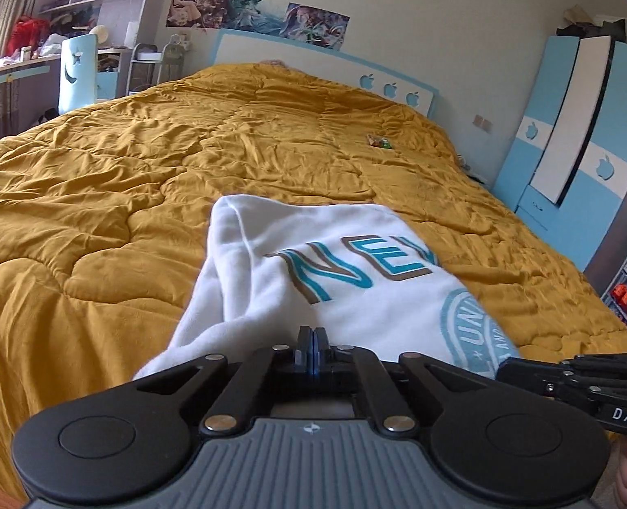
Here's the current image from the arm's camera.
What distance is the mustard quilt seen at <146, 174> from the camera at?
14.6 in.
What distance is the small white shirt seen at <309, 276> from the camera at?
8.9 in.
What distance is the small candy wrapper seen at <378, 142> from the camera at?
48.2 in.
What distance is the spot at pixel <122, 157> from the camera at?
15.7 in.
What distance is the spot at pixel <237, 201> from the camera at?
11.4 in.
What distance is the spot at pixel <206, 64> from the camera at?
66.2 in.
